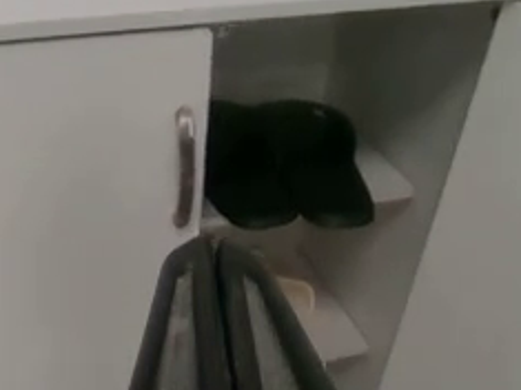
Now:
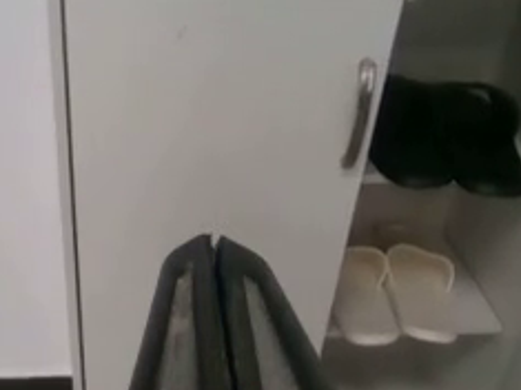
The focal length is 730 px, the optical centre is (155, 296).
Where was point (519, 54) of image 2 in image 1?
[348, 65]
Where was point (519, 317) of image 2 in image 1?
[385, 338]
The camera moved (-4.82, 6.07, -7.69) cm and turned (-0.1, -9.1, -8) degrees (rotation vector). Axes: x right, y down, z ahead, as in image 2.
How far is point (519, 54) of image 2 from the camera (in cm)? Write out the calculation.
In image 1: (348, 65)
Lens distortion: small
With the camera's turn undone = (348, 65) rotated by (0.1, 9.1, 8) degrees = (512, 89)
Shift in y = 89 - 54 = 35 px
Pixels from centre = 89 - 296 = -207 px
Depth = (focal length * move down - pixels from centre * move ahead) / shift = (730 * 6.07 - (-207) * (-7.69)) / 35 = (4431.1 - 1591.83) / 35 = 2839.27 / 35 = 81.1 cm
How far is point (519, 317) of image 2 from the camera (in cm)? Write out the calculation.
In image 1: (385, 338)
Lens distortion: small
With the camera's turn undone = (385, 338) rotated by (0.1, 9.1, 8) degrees = (511, 382)
Shift in y = 382 - 317 = 65 px
Pixels from centre = 382 - 296 = 86 px
Depth = (focal length * move down - pixels from centre * move ahead) / shift = (730 * 6.07 - 86 * (-7.69)) / 65 = (4431.1 - (-661.34)) / 65 = 5092.44 / 65 = 78.3 cm
